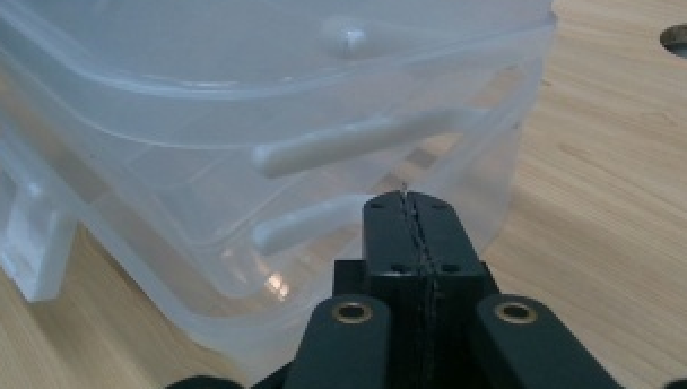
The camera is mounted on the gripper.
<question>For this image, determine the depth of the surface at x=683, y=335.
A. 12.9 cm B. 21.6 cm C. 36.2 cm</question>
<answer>B</answer>
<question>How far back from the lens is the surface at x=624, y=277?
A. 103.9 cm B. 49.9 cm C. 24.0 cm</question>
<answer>C</answer>
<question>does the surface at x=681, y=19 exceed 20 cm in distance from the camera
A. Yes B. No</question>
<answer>A</answer>
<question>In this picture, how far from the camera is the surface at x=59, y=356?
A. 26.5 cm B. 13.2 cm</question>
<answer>A</answer>
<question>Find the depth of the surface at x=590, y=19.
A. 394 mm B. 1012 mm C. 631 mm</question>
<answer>A</answer>
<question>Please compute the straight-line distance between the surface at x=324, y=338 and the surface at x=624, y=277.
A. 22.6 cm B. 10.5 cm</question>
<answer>A</answer>
